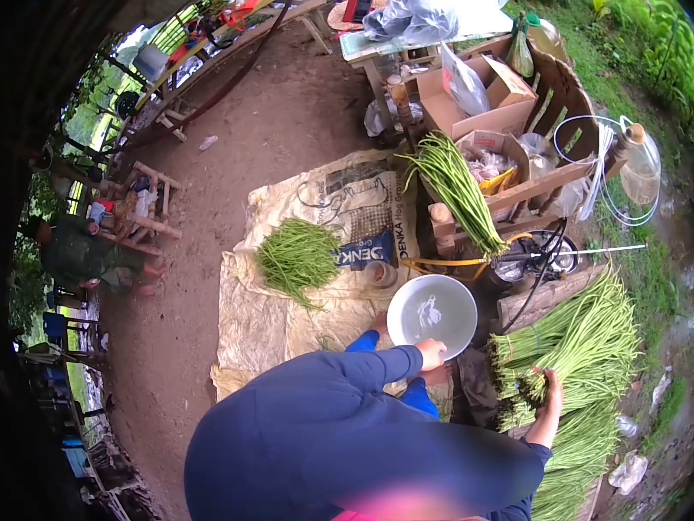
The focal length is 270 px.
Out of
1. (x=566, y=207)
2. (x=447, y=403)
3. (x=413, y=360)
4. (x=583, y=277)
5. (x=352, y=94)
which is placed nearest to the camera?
(x=413, y=360)

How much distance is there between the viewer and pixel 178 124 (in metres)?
1.899

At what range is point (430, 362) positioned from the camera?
1.690ft

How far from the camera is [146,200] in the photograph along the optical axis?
70.31 inches

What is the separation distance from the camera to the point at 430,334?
110.2cm

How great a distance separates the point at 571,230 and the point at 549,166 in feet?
2.001

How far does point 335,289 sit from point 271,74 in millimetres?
2245

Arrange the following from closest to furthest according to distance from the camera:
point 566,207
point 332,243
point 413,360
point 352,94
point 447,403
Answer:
point 413,360 → point 566,207 → point 447,403 → point 332,243 → point 352,94

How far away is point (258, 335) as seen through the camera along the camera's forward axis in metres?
1.563

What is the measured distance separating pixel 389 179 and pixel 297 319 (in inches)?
36.70

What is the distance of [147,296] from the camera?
207.1 cm

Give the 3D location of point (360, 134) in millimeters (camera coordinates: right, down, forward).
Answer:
(78, -788, 1542)

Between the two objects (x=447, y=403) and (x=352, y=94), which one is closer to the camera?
(x=447, y=403)

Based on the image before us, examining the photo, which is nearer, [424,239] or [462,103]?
[462,103]

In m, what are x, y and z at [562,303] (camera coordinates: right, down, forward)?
(0.690, 0.143, 0.642)

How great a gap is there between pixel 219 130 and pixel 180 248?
1.236 meters

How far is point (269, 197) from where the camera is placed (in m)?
1.726

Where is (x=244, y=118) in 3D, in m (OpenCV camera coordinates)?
(-0.996, -1.353, 2.151)

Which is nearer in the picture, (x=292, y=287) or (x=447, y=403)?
(x=447, y=403)

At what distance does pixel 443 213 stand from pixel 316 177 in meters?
1.094

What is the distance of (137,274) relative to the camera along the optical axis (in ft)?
7.096

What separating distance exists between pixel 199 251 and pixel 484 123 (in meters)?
2.045

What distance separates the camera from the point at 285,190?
1.726 m
